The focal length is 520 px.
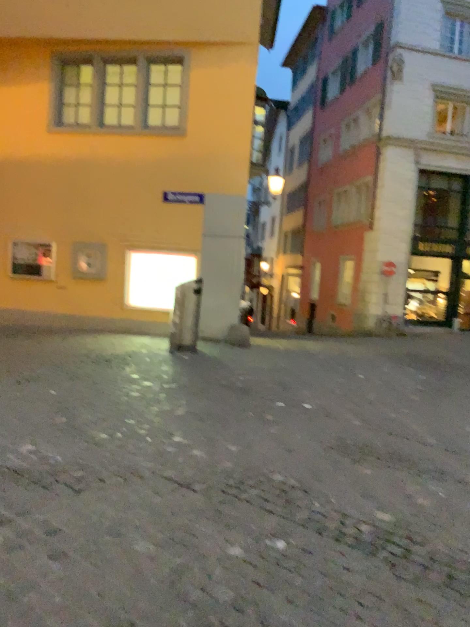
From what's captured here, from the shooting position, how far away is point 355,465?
12.0 ft

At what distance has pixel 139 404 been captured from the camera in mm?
4879

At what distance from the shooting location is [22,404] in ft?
15.2

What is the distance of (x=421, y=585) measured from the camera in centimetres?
225

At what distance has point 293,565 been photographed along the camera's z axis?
2.33 m

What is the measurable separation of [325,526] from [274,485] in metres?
0.56

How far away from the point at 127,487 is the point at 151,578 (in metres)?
0.95

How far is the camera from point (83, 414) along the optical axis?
4.47 m

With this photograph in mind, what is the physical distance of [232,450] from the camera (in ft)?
12.5

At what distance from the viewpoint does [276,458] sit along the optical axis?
12.2ft

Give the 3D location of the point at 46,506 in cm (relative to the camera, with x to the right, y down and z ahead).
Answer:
(-100, 107, 277)

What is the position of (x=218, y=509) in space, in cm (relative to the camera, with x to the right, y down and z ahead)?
(-9, 111, 285)

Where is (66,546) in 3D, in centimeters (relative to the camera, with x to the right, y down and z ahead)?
(-77, 110, 239)

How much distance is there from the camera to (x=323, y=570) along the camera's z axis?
2305mm

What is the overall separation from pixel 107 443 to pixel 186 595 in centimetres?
188
